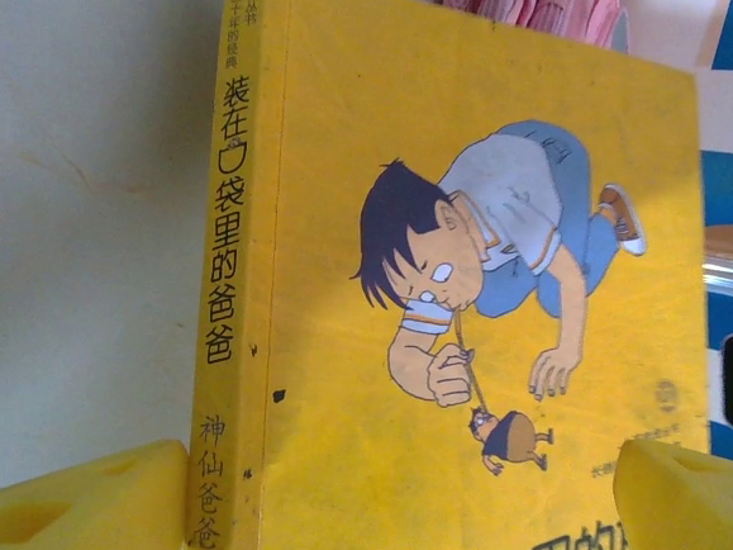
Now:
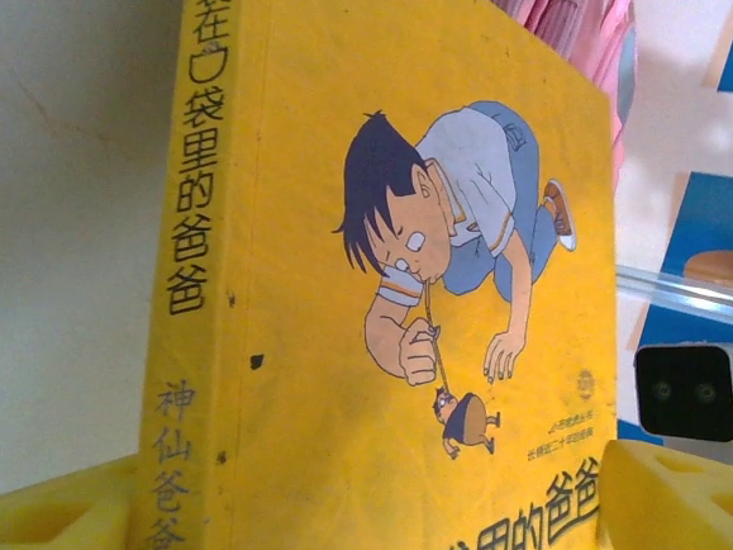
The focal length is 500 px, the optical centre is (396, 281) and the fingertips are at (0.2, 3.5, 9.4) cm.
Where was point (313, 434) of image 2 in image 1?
[336, 452]
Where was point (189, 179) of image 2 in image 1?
[219, 254]
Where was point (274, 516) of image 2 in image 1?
[298, 520]
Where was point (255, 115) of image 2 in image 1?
[271, 194]
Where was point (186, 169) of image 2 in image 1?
[217, 246]
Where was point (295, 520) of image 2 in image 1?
[320, 524]
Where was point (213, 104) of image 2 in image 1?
[236, 191]
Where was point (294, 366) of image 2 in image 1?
[315, 397]
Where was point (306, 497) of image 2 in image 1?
[331, 505]
